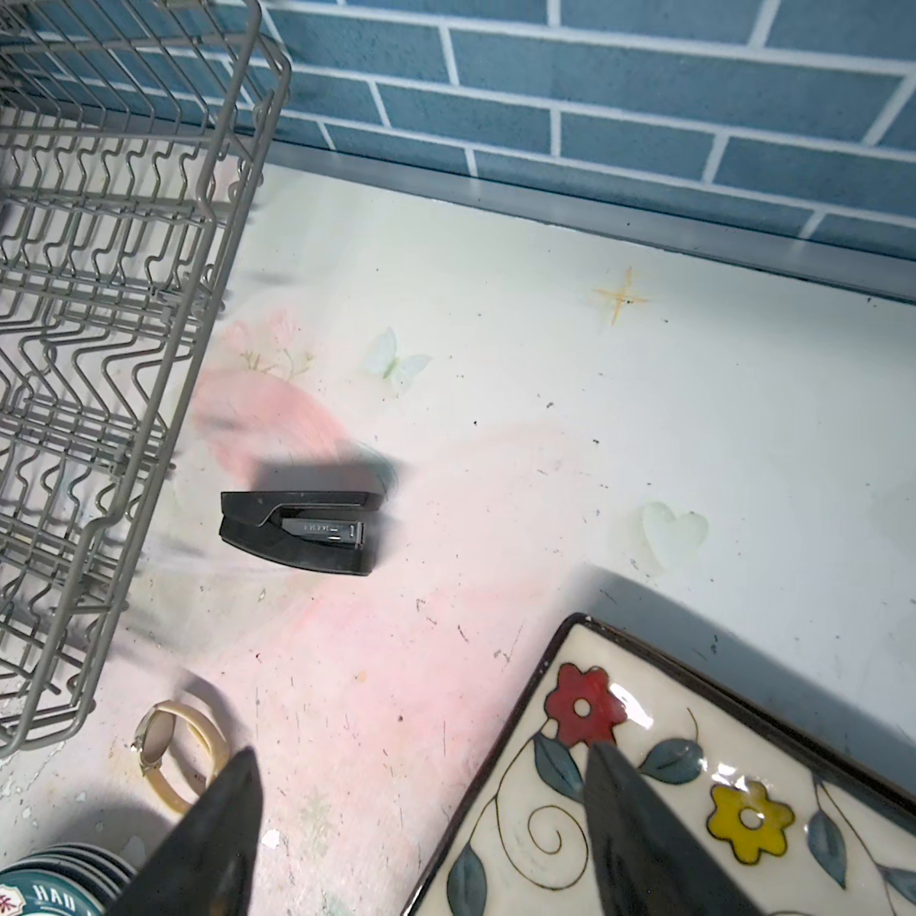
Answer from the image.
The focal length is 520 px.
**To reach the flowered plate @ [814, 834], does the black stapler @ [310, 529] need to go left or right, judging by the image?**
right

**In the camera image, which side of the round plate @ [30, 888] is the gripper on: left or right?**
right

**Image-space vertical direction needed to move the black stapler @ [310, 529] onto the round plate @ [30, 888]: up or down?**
down

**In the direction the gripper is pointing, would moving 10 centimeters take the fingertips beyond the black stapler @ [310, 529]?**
No

